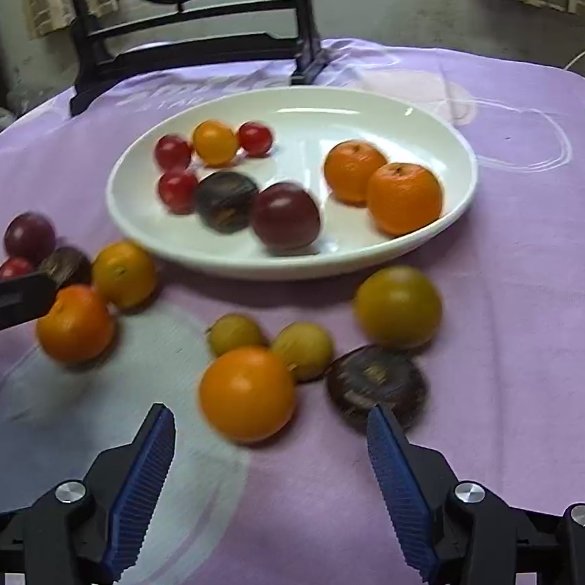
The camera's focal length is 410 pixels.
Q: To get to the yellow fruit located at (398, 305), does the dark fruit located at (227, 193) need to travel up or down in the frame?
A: Down
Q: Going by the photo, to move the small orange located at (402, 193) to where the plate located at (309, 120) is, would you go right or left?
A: Left
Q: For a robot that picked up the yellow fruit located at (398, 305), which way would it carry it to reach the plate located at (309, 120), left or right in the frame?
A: Left
